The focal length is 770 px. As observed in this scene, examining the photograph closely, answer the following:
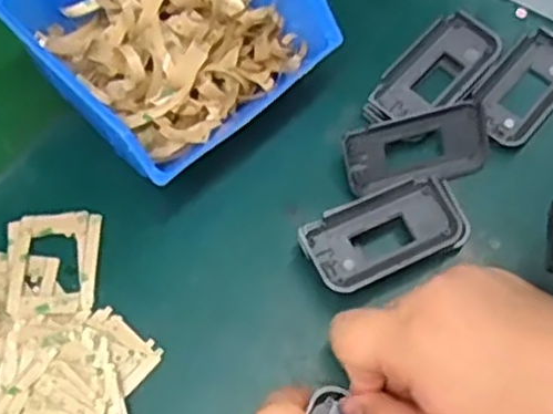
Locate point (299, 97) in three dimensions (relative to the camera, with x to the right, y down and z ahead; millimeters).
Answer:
(13, -61, 433)

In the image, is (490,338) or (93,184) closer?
(490,338)

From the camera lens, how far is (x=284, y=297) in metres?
0.377

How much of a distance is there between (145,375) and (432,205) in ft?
0.525

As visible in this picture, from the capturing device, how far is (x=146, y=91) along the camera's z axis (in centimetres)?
39.2

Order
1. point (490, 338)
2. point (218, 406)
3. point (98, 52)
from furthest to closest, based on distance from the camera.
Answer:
point (98, 52)
point (218, 406)
point (490, 338)

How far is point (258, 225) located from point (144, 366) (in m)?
0.088

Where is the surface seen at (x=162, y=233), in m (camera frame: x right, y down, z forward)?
(-0.057, 0.013, 0.387)

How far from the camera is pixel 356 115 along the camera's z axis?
417 mm

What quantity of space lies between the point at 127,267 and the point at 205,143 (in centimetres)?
7.2

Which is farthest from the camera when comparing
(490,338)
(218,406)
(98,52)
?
(98,52)

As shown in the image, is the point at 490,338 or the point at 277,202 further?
the point at 277,202

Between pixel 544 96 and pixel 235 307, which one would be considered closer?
pixel 235 307

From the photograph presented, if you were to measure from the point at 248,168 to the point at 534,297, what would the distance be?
6.38 inches

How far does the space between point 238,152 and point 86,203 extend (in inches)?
3.25

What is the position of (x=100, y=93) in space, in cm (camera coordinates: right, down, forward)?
(-8.9, -5.7, 39.4)

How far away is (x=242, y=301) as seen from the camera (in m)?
0.377

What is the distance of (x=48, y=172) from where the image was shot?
407 mm

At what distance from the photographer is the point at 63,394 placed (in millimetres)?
351

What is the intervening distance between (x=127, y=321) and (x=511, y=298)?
0.586ft

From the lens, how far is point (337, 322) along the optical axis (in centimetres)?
32.8

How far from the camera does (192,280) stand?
37.9 cm

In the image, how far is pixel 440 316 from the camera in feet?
0.983
